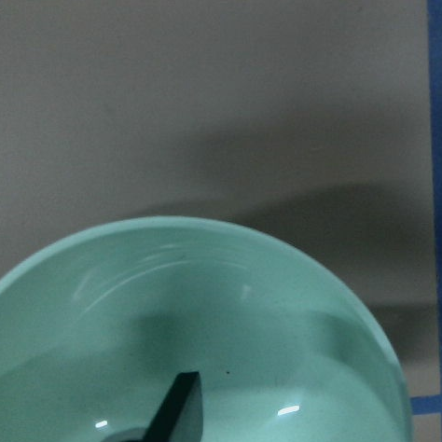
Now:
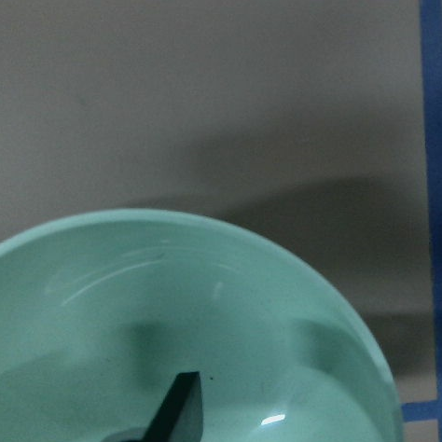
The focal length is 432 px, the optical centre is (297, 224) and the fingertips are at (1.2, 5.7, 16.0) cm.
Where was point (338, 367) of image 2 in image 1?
[350, 359]
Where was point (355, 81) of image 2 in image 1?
[362, 81]
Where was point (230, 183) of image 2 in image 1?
[244, 187]
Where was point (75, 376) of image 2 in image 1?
[98, 369]
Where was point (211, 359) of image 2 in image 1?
[227, 354]
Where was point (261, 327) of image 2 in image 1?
[273, 323]
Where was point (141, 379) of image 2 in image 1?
[162, 372]
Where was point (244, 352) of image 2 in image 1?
[257, 346]
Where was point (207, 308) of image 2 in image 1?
[226, 305]
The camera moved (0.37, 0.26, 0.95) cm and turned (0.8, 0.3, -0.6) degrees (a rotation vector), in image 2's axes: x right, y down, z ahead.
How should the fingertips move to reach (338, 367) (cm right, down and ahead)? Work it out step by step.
Same point in image 1: (350, 359)
Lens distortion: small
Without the rotation = (350, 359) rotated by (-0.8, -0.3, 0.6) degrees = (346, 366)
Disparity in x = 346 - 338 = 8 px, too small to triangulate
Depth: about 17.7 cm
Right of the camera = (x - centre x) * depth / focal length = (338 - 297) * 17.7 / 432 = 1.7 cm
Down from the camera = (y - centre y) * depth / focal length = (367 - 224) * 17.7 / 432 = 5.9 cm
Offset = (right, down, depth) - fingertips = (1.7, 5.9, 17.7) - (1.2, 5.7, 16.0) = (0.5, 0.2, 1.7) cm
Between the fingers? no
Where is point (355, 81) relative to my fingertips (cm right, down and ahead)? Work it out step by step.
Same point in image 1: (362, 81)
Lens distortion: small
Without the rotation = (362, 81) rotated by (-0.8, -0.3, 0.6) degrees = (361, 88)
Disparity in y = 88 - 81 = 7 px, too small to triangulate
Depth: about 17.8 cm
Right of the camera = (x - centre x) * depth / focal length = (355 - 297) * 17.8 / 432 = 2.4 cm
Down from the camera = (y - centre y) * depth / focal length = (81 - 224) * 17.8 / 432 = -5.9 cm
Offset = (right, down, depth) - fingertips = (2.4, -5.9, 17.8) - (1.2, 5.7, 16.0) = (1.2, -11.6, 1.8) cm
Between the fingers? no
